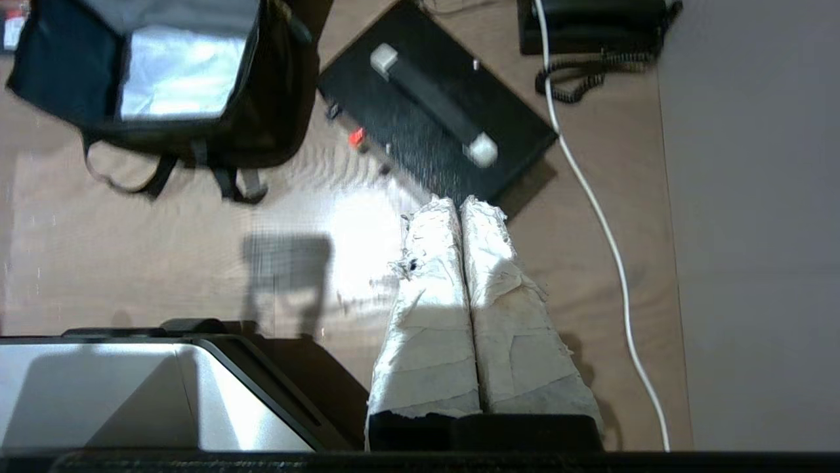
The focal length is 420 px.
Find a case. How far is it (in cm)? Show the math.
Position in the image: (502, 121)
Opposite edges: (352, 42), (512, 185)
Span in pixels = √((512 - 352)² + (185 - 42)²) = 215 px
Real span ≈ 27.1 cm
Distance = focal length · real span / span in pixels = 420 · 27.1 / 215 = 52.9 cm
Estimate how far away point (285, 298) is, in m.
0.647
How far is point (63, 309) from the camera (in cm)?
65.9
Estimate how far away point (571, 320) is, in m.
0.625
